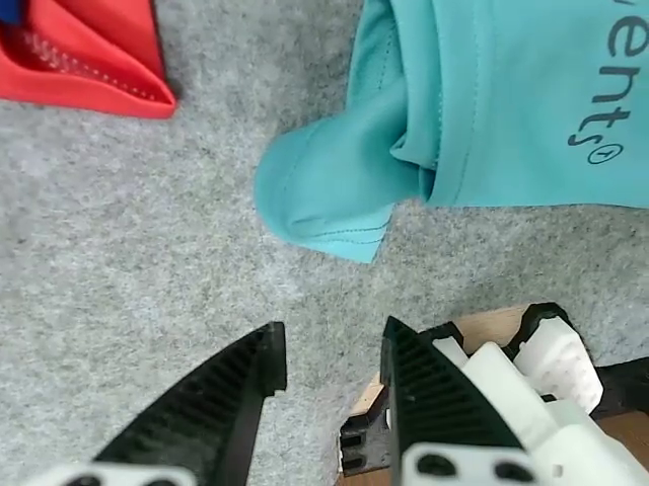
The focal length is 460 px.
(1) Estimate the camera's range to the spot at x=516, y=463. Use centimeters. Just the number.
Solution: 7.3
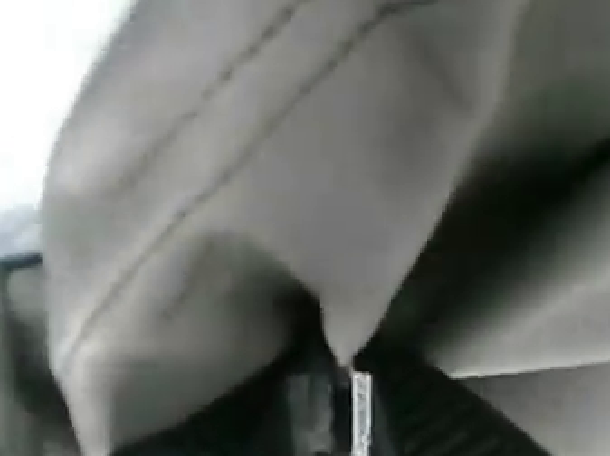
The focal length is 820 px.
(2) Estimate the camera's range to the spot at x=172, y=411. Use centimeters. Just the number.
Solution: 10.5
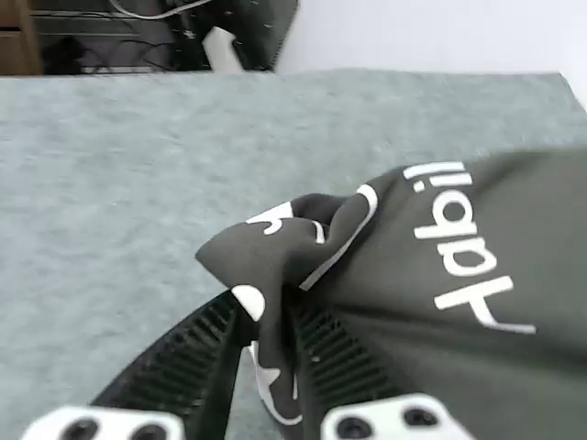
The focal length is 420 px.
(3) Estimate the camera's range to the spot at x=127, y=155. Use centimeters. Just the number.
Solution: 25.5
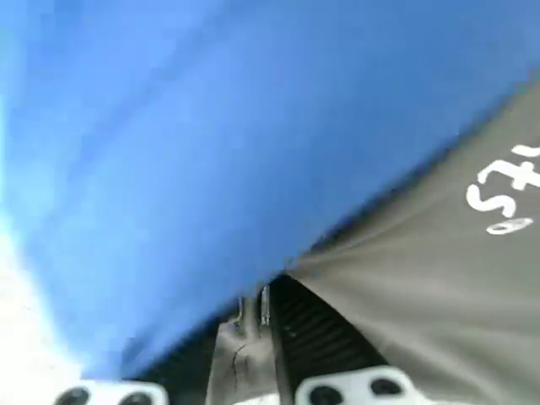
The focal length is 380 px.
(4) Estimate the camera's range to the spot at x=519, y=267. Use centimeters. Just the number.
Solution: 13.0
